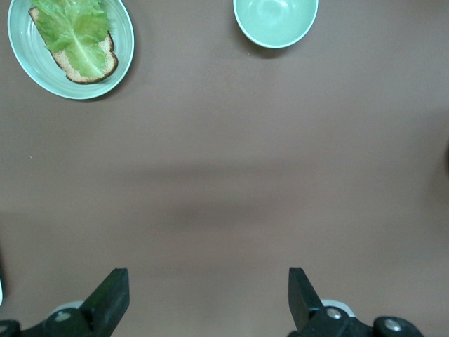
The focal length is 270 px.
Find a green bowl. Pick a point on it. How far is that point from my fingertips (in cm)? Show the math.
Where the fingertips would meet: pixel (209, 274), depth ≈ 16.4 cm
Green bowl: pixel (273, 24), depth ≈ 46.5 cm
Forward = object depth - fingertip depth = 46.5 - 16.4 = 30.1 cm
Right of the fingertips ≈ 9.2 cm
Down from the fingertips ≈ -31.5 cm
Distance = sqrt(forward^2 + right^2 + down^2) = sqrt(30.1^2 + 9.2^2 + (-31.5)^2) = 44.5 cm
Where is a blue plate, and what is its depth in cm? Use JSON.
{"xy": [35, 59], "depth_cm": 45.9}
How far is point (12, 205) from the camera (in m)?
0.523
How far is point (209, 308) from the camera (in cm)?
59.6
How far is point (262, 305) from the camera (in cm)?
60.1
